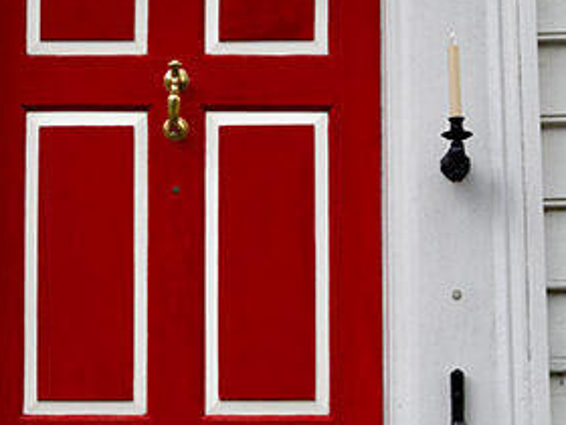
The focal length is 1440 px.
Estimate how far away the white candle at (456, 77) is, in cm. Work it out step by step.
Edges: (454, 36), (456, 118)
True size ≈ 16.8 cm
Size in the image = sqrt((456 - 454)^2 + (118 - 36)^2) = 82 px
Depth = focal length * true size / size in the image = 1440 * 16.8 / 82 = 295.0 cm
